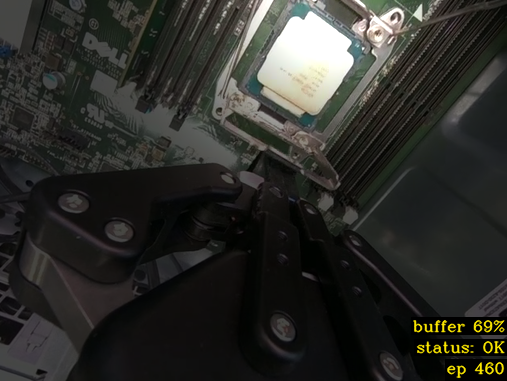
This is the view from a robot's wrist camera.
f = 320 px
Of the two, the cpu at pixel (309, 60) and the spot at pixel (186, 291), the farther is the cpu at pixel (309, 60).
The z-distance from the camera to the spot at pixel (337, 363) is 7.1 centimetres.
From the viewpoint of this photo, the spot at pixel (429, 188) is 18.6 centimetres away.
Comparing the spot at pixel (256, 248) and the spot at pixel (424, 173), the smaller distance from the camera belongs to the spot at pixel (256, 248).
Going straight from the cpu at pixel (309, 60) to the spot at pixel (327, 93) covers 2.1 centimetres.
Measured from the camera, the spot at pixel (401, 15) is 17.3 centimetres away.
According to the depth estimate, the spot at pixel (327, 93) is 18.4 centimetres from the camera.
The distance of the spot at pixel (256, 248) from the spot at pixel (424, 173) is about 15.0 centimetres.
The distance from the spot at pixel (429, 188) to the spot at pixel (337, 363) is 14.7 centimetres.
